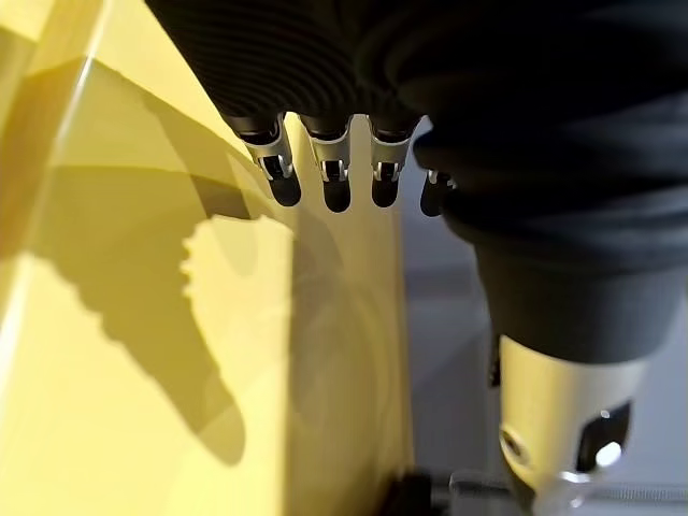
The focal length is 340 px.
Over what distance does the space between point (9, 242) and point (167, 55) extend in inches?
3.25

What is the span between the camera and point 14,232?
0.083m

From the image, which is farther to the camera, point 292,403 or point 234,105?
point 292,403

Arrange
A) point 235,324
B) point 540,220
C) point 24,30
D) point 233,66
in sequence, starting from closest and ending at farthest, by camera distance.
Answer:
point 540,220 → point 233,66 → point 24,30 → point 235,324

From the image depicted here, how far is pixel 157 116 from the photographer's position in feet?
0.378

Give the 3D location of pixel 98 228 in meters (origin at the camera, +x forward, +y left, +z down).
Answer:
(0.097, 0.073, -0.014)

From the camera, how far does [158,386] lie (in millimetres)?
109

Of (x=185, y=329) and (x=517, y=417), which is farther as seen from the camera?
(x=185, y=329)

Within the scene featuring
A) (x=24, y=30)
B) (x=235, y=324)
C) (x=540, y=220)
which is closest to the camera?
(x=540, y=220)

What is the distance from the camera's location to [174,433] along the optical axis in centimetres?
11.3

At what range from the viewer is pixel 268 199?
0.575 ft

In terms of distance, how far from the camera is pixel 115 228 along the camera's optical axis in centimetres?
10.1

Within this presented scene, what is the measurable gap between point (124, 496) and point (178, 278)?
0.069 m

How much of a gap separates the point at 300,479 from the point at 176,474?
8.0cm

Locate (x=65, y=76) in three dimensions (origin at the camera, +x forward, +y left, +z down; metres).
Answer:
(0.095, 0.082, -0.057)

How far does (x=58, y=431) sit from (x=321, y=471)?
0.497 feet

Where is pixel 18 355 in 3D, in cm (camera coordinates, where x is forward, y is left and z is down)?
(8.0, 8.0, 1.9)

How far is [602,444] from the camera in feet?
0.216

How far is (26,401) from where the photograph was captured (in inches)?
3.17

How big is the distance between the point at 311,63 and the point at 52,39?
9.1 centimetres

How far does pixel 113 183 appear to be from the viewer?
4.01 inches

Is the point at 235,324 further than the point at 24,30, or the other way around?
the point at 235,324

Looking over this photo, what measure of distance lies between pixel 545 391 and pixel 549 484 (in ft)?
0.087
